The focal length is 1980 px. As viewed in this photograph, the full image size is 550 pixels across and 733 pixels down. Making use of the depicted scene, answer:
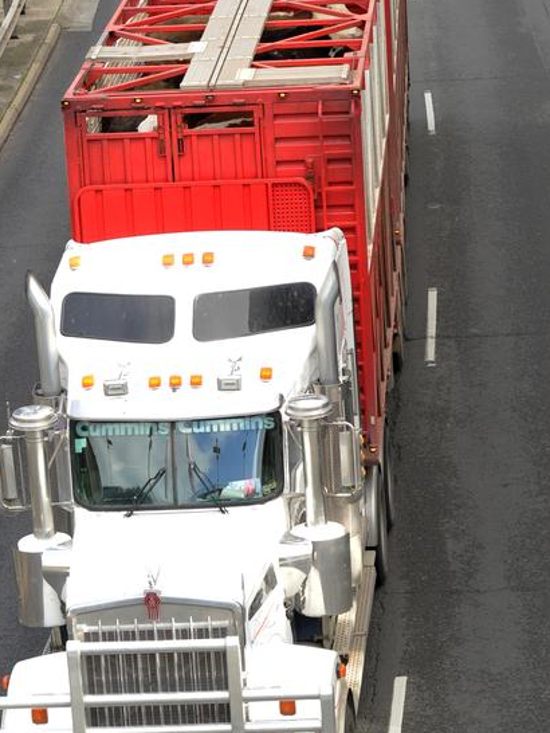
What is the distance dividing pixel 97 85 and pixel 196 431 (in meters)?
5.79

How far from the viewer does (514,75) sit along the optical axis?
36.4 m

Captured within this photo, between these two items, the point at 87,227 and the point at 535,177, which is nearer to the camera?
the point at 87,227

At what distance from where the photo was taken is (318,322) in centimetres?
1561

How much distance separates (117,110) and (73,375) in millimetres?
3236

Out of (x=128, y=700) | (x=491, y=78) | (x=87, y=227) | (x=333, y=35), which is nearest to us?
(x=128, y=700)

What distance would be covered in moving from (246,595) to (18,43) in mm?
26859

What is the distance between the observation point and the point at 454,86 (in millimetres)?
36064

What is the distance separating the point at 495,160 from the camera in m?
32.0

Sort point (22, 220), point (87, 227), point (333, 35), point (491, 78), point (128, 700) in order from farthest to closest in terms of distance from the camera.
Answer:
point (491, 78)
point (22, 220)
point (333, 35)
point (87, 227)
point (128, 700)

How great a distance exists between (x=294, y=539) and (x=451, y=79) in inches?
883

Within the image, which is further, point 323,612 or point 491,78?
point 491,78

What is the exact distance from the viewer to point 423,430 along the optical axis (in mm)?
22656

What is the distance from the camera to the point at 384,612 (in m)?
18.5

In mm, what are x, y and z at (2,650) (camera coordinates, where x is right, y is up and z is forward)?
(-2490, -2588, 18152)

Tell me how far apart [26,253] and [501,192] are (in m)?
7.38

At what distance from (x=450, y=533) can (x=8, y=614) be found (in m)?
4.53

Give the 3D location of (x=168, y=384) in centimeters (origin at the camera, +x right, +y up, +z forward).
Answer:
(-83, -14, 1544)

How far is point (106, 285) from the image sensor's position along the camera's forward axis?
16457 millimetres

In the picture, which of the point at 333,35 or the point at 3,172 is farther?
the point at 3,172

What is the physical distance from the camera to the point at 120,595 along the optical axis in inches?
556

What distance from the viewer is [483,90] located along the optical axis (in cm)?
3569

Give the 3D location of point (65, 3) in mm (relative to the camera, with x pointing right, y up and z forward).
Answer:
(-4499, 7775, 42434)
